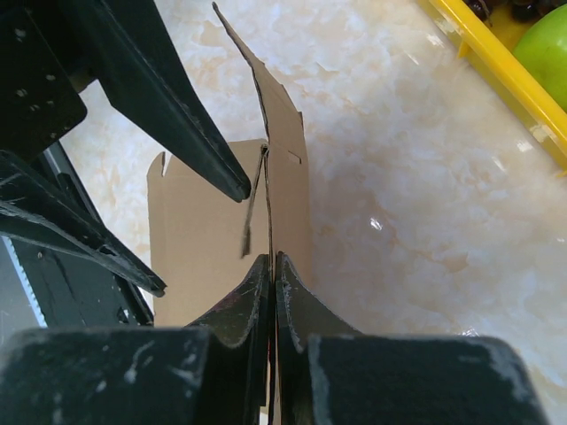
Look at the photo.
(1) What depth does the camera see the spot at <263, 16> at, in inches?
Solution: 14.7
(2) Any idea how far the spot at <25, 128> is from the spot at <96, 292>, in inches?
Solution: 13.0
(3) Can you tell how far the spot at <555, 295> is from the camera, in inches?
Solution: 10.3
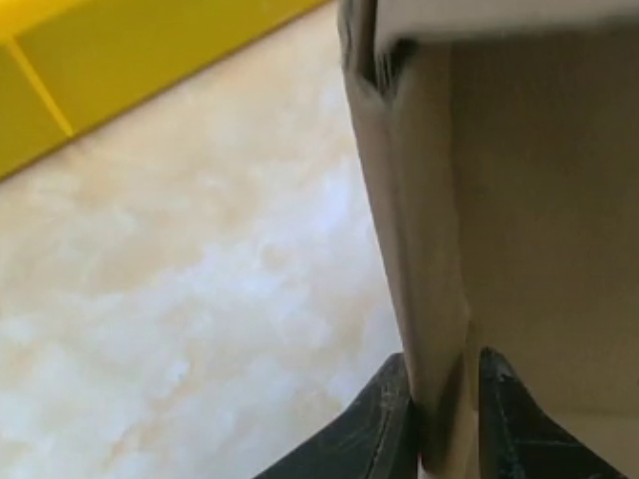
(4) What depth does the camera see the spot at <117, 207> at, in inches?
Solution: 9.4
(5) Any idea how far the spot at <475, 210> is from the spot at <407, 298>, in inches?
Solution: 1.2
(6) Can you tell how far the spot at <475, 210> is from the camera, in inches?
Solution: 5.0
